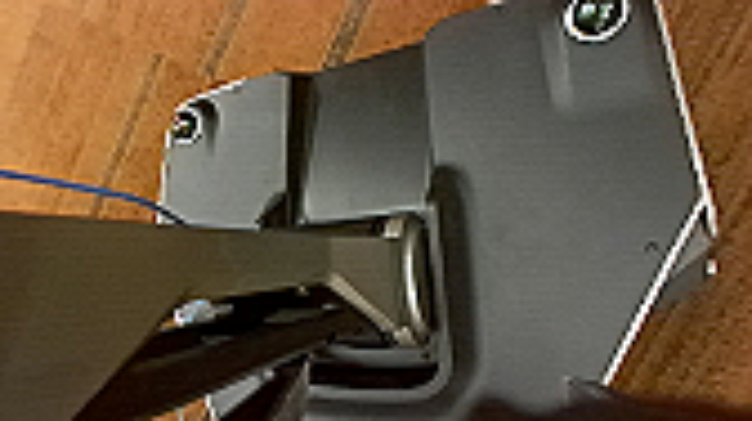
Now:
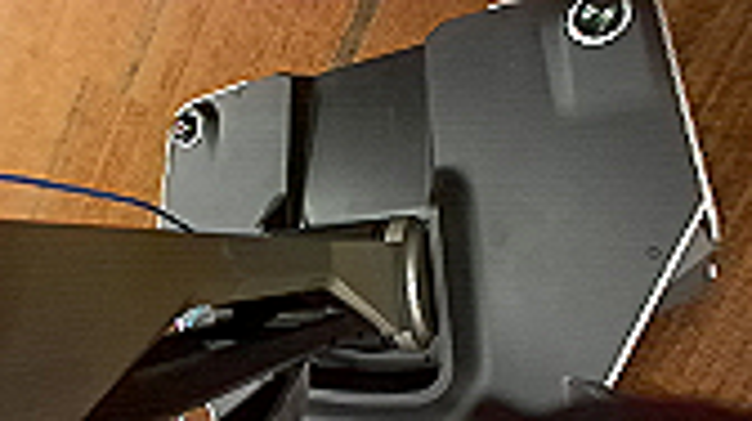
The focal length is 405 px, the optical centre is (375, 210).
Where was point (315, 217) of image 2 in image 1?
[315, 213]
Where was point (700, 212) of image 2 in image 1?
[700, 206]
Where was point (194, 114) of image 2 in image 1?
[194, 111]
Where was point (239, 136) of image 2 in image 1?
[236, 134]
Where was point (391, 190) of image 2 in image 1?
[389, 187]
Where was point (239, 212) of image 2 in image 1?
[238, 208]
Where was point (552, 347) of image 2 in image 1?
[551, 342]
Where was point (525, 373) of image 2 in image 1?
[525, 369]
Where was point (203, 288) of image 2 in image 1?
[199, 283]
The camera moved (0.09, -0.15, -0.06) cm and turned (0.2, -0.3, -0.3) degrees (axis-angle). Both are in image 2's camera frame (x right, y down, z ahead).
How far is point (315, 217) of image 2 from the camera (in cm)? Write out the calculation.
Match in image 1: (315, 213)
Lens distortion: small
Without the rotation = (315, 213) rotated by (-0.2, 0.3, 0.3) degrees = (317, 214)
Parallax in y = 214 - 217 = -3 px, too small to triangulate
Depth ≈ 52.1 cm
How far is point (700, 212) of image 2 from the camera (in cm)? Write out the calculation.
Match in image 1: (700, 206)
Lens distortion: small
Without the rotation = (700, 206) rotated by (-0.2, 0.3, 0.3) degrees = (704, 209)
Parallax in x = 704 - 700 = 4 px, too small to triangulate
Depth ≈ 33.7 cm
